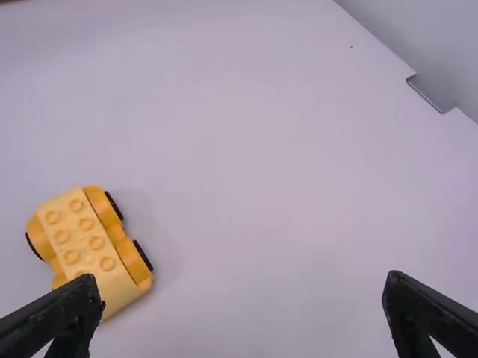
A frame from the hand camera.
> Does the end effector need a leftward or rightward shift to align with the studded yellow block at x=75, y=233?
left
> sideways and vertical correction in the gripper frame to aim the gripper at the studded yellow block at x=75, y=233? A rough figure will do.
0.11 metres to the left; 0.04 metres down
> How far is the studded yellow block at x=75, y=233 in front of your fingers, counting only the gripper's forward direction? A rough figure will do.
0.09 metres
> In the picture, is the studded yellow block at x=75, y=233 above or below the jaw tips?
above
